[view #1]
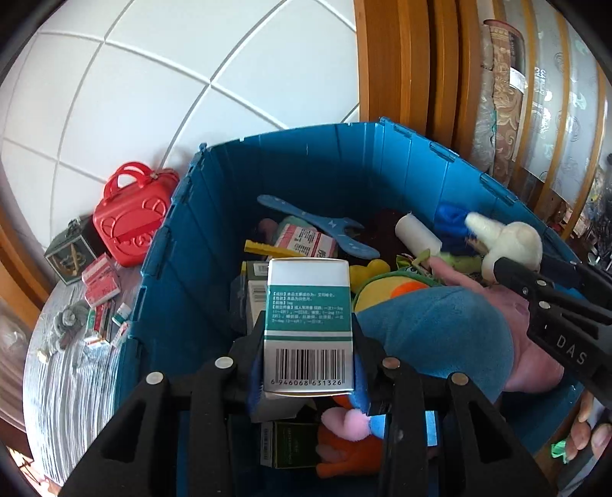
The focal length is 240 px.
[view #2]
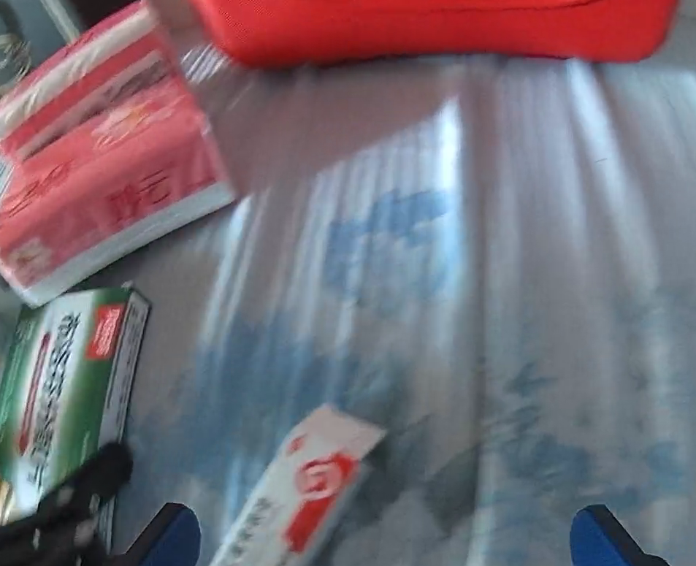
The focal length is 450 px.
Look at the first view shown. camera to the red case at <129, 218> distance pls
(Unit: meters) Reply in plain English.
Roughly 0.502 meters from the viewpoint.

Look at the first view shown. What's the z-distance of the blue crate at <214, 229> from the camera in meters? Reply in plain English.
About 0.326 meters.

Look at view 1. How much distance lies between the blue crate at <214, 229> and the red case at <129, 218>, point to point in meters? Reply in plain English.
The distance is about 0.394 meters.

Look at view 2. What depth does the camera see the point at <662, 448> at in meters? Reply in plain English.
Maybe 0.128 meters.

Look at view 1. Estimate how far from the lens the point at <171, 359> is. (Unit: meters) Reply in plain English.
I'd estimate 0.144 meters.

